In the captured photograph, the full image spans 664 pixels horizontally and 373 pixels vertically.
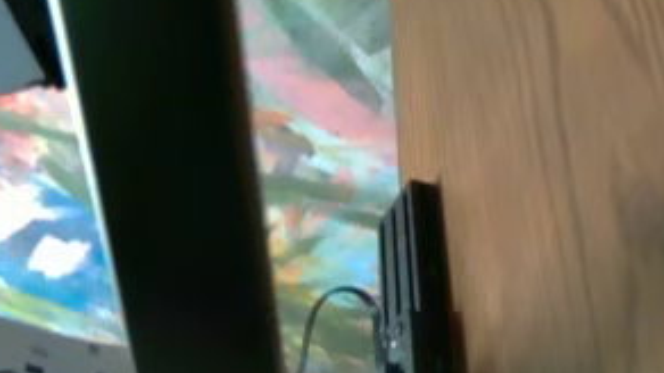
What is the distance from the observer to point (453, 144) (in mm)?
515

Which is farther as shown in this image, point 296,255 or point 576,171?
point 296,255

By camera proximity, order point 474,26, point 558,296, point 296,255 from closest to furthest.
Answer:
1. point 558,296
2. point 474,26
3. point 296,255

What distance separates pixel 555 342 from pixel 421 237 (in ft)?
0.516

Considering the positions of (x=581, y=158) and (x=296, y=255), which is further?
(x=296, y=255)

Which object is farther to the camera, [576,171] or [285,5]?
[285,5]

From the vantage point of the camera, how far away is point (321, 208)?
1.165 meters

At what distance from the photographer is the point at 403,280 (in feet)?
1.593

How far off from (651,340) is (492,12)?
0.279 metres

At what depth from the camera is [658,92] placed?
1.038 feet

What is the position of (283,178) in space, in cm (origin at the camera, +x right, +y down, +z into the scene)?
(-7.1, -1.4, 111.4)

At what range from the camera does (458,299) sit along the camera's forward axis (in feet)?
1.503

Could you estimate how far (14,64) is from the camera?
218 millimetres

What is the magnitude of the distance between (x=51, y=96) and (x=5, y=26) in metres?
0.838

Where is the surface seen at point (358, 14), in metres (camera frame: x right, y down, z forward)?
(0.032, -0.206, 0.871)

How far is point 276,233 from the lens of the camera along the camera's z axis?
1.225 m

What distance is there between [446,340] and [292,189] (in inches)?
27.74

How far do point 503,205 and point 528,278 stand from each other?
0.055 m

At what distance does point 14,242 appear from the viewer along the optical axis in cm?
126.5

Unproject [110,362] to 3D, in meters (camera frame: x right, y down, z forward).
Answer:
(-0.105, 0.083, 0.363)

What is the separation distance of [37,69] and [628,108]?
25.3cm

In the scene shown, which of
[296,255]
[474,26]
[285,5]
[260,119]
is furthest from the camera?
[296,255]

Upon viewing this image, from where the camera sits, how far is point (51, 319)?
1464 millimetres
